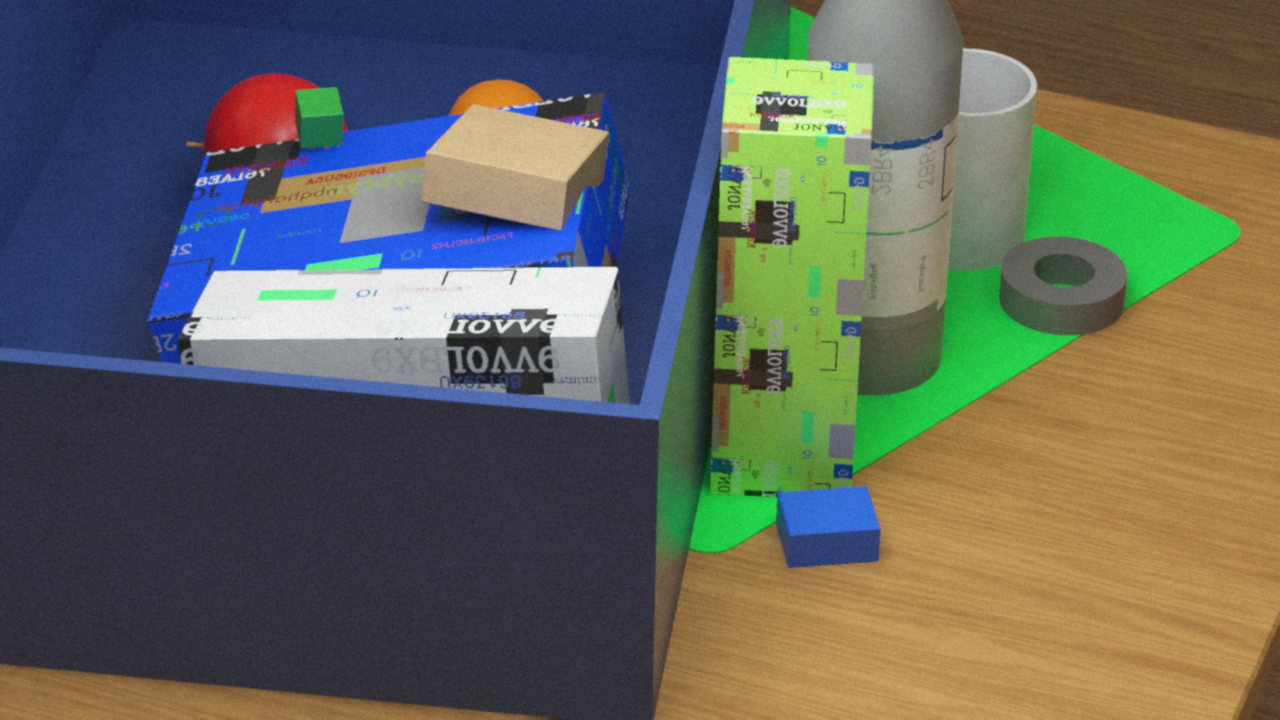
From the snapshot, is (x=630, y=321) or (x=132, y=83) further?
(x=132, y=83)

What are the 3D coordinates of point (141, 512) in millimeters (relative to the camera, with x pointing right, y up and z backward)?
(-222, -68, -1819)

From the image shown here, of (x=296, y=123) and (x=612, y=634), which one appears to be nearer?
(x=612, y=634)

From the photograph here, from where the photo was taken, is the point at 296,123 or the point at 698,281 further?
the point at 296,123

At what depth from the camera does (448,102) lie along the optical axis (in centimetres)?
229.8

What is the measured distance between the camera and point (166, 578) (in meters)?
1.84

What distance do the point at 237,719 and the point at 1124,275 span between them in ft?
1.83

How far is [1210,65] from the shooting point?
157.30 inches

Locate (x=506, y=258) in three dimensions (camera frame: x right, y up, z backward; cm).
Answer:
(-6.3, 4.8, -194.2)

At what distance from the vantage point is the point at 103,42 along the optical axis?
234.4 cm

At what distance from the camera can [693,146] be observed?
226.2 centimetres

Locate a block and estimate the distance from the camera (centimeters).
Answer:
(828, 527), 194.4 centimeters

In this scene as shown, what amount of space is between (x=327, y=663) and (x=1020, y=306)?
0.46 m

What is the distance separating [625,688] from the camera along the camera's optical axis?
6.031 feet

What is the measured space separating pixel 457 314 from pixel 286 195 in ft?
0.75

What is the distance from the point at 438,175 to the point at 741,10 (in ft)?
0.64

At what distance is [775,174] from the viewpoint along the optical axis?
189.2 cm

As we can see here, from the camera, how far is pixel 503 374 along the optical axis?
6.002ft
